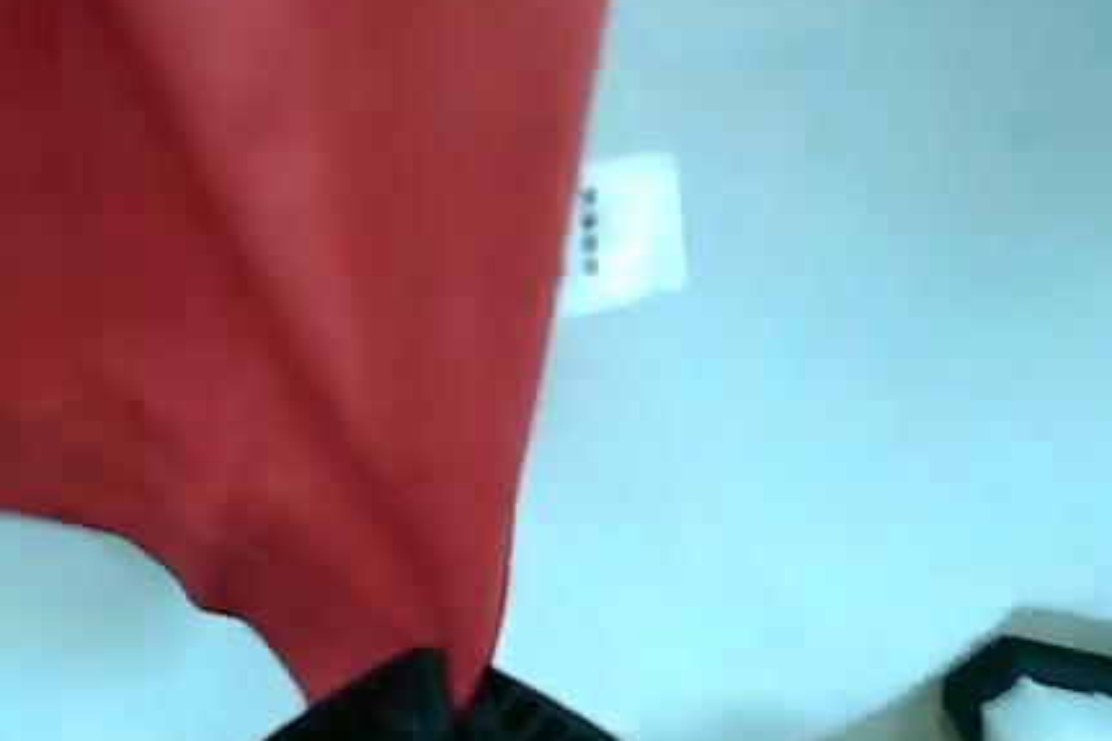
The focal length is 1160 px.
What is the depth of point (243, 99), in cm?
13.3
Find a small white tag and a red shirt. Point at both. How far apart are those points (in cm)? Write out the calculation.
Small white tag: at (617, 231), depth ≈ 15.6 cm
Red shirt: at (158, 215), depth ≈ 14.3 cm
Difference in the image plane ≈ 5.7 cm
Depth difference = 15.6 - 14.3 = 1.3 cm
Distance = sqrt(difference in the image plane^2 + depth difference^2) = sqrt(5.7^2 + 1.3^2) = 5.8 cm
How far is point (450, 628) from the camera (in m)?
0.138
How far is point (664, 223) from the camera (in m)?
0.157
